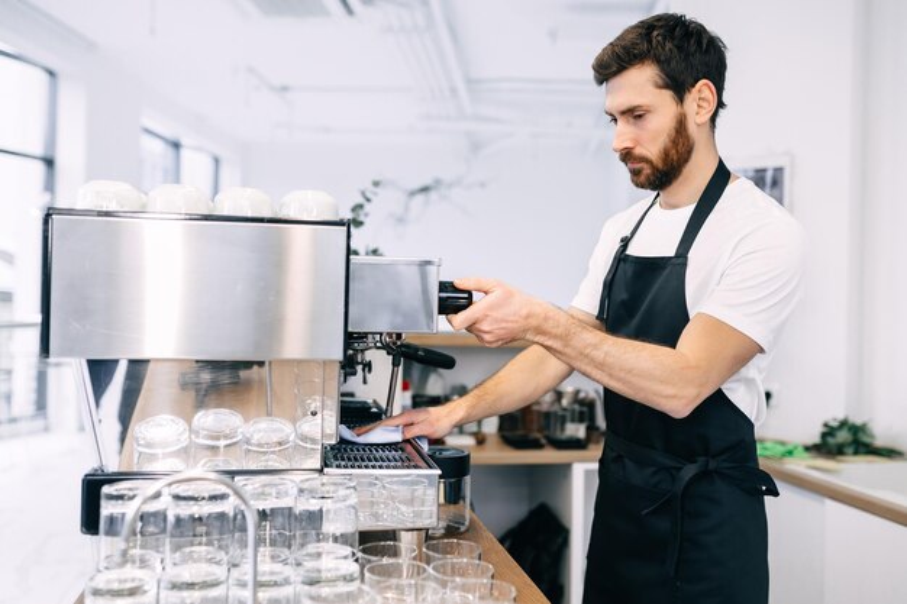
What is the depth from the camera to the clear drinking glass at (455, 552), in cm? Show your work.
Opposite edges: (422, 553), (480, 548)
Real span across the line of sight ≈ 8.2 cm
Span in the image = √((480 - 422)² + (553 - 548)²) = 58 px
Focal length ≈ 810 px
Distance = focal length · real span / span in the image = 810 · 8.2 / 58 = 114.5 cm
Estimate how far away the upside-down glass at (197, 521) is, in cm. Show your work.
Opposite edges: (200, 481), (200, 545)
Real span across the line of sight ≈ 8.1 cm
Span in the image = 545 - 481 = 64 px
Distance = focal length · real span / span in the image = 810 · 8.1 / 64 = 102.5 cm
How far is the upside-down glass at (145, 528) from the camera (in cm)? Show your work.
Opposite edges: (143, 479), (143, 562)
Real span across the line of sight ≈ 10.8 cm
Span in the image = 562 - 479 = 83 px
Distance = focal length · real span / span in the image = 810 · 10.8 / 83 = 105.4 cm
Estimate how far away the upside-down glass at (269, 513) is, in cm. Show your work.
Opposite edges: (266, 476), (266, 547)
Real span across the line of sight ≈ 9.3 cm
Span in the image = 547 - 476 = 71 px
Distance = focal length · real span / span in the image = 810 · 9.3 / 71 = 106.1 cm
